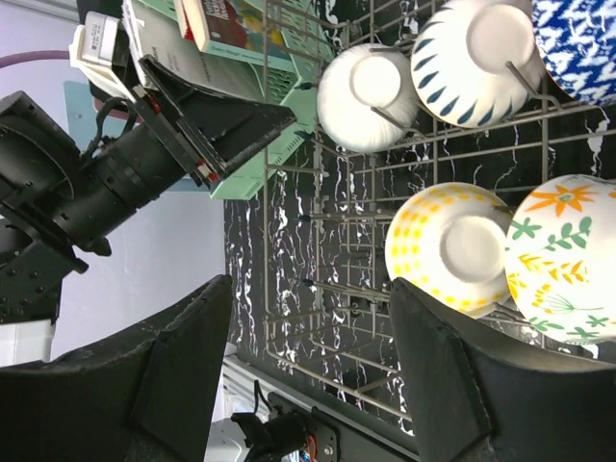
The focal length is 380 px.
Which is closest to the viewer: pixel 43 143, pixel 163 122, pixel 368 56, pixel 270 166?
pixel 43 143

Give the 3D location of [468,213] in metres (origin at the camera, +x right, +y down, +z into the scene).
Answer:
(0.119, -0.017, 0.285)

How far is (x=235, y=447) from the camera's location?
54.6 cm

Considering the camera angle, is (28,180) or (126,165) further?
(126,165)

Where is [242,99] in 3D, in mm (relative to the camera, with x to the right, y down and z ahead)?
(-57, -110, 306)

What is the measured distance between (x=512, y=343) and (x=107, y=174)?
31.0cm

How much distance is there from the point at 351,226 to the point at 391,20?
0.928 ft

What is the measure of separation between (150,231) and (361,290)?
52.8 cm

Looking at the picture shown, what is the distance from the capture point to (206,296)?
0.381ft

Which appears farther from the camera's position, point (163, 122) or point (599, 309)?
point (163, 122)

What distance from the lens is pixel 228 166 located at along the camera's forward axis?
29.3 centimetres

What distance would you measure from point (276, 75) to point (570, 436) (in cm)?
62.7

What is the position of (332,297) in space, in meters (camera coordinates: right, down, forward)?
(0.033, 0.100, 0.603)

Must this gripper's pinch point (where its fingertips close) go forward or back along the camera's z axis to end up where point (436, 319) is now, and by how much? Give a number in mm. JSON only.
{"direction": "back", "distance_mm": 52}

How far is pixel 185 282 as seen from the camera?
84.5 centimetres

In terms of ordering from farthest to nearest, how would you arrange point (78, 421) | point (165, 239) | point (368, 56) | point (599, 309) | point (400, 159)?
point (165, 239) → point (400, 159) → point (368, 56) → point (599, 309) → point (78, 421)

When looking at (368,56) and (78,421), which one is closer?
(78,421)

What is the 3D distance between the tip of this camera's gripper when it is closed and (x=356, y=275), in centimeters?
41.9

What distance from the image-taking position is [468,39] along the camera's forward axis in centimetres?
28.6

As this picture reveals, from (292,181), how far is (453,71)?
0.407m

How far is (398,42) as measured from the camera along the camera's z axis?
1.587 ft

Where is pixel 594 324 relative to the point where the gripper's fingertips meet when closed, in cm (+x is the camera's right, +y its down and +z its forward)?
(17.4, 3.5, 7.7)

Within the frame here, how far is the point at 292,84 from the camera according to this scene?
61.2 centimetres

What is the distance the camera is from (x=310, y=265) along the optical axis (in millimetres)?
643

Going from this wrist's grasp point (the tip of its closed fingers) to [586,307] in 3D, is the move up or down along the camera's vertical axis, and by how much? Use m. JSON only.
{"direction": "down", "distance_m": 0.024}

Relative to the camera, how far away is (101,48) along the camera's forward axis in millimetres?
292
